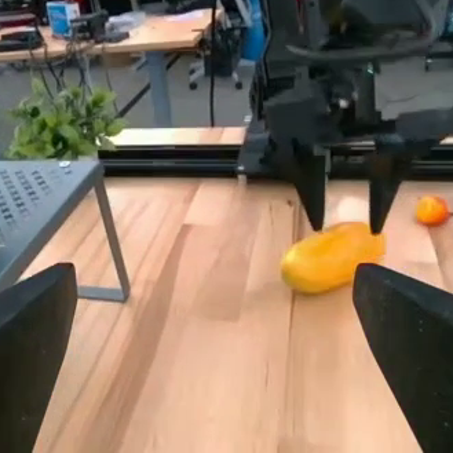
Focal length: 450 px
1. How wide does the hand have to open to take the fruit? No need to be exact.
5 cm.
2. Report the depth value at the fruit. No need to be exact.
41 cm.
